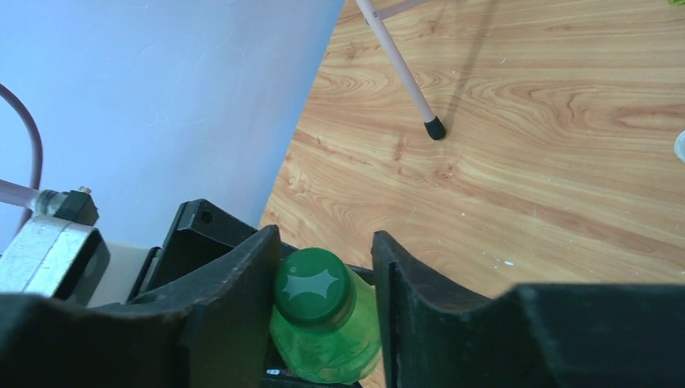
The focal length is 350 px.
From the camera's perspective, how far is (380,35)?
1.178 ft

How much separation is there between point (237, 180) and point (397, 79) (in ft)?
1.286

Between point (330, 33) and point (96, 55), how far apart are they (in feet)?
1.415

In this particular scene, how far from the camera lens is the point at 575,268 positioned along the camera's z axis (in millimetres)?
276

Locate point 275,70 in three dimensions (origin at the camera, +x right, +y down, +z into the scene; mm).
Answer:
(-130, -246, 701)

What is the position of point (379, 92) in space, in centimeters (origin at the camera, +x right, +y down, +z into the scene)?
(6.2, -15.4, 53.8)

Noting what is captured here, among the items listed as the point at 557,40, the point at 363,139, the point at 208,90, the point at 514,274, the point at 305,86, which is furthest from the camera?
the point at 305,86

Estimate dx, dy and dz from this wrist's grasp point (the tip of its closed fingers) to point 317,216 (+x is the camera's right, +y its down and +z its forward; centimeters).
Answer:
(-3.1, 2.3, 43.3)

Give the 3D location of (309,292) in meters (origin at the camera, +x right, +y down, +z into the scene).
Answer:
(-0.010, 0.033, 0.115)

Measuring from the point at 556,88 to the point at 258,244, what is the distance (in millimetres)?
333

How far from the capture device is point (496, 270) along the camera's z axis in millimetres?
325

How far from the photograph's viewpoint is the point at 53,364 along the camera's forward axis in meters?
0.035

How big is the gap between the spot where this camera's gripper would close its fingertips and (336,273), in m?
0.034

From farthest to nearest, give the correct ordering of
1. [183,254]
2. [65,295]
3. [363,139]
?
1. [363,139]
2. [183,254]
3. [65,295]

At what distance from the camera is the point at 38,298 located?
34 millimetres

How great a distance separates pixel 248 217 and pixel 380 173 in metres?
0.379

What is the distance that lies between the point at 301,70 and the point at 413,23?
0.283 meters

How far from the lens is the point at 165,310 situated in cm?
6.0

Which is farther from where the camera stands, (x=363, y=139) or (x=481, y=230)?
(x=363, y=139)

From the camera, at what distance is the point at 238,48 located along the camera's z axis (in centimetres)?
66.0

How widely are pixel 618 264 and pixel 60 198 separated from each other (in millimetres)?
352

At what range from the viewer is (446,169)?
1.314 ft

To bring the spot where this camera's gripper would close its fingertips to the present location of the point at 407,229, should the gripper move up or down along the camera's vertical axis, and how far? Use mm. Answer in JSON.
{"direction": "down", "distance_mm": 28}

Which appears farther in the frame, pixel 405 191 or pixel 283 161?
pixel 283 161

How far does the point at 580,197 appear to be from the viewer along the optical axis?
0.286 metres

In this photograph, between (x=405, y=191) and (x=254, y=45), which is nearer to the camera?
(x=405, y=191)

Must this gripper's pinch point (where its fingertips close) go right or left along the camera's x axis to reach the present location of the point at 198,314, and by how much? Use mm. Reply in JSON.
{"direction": "left", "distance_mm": 19}
